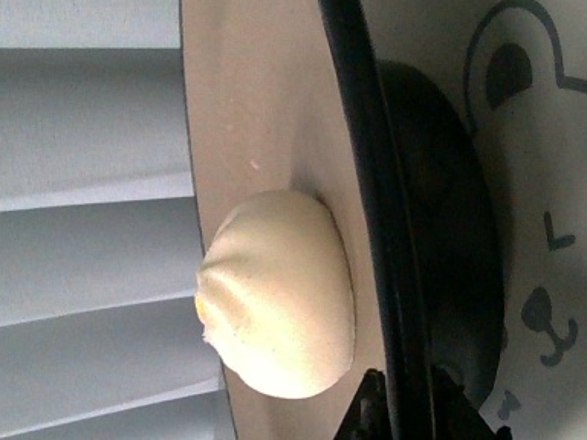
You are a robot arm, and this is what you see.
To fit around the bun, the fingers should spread 4.3 cm.
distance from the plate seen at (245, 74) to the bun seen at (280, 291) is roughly 8.5 cm
